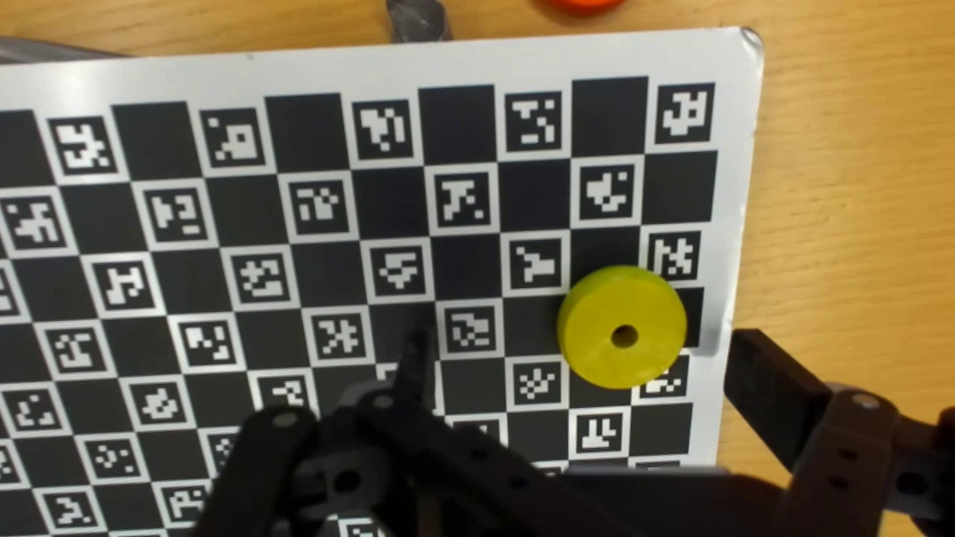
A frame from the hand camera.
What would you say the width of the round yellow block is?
Around 37 millimetres.

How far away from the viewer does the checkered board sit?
Around 140 millimetres.

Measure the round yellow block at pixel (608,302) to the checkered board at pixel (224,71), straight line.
Around 118 millimetres.

